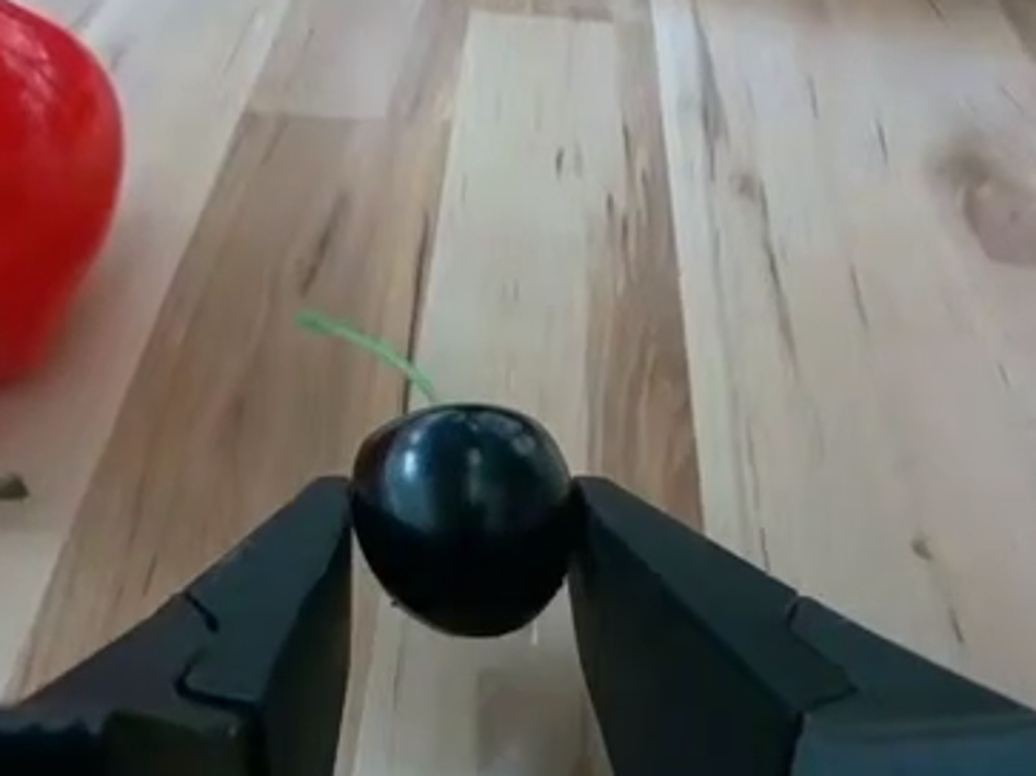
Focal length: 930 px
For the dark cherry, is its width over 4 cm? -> no
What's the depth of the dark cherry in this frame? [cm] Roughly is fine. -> approximately 9 cm
